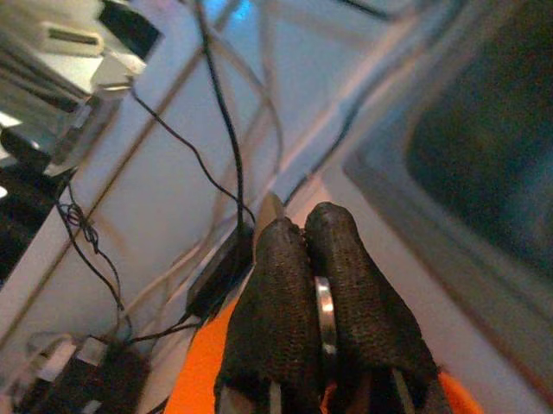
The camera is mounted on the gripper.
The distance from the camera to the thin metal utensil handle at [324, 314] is 6.5 centimetres.
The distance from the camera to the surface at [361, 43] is 41.6 centimetres.
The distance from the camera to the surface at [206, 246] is 49.7 centimetres.
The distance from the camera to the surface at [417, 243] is 23.2 centimetres.
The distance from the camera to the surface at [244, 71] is 40.7 centimetres.
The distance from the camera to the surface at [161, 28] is 43.1 centimetres.
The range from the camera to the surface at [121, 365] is 50.7 centimetres.
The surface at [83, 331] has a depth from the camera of 54.3 centimetres.
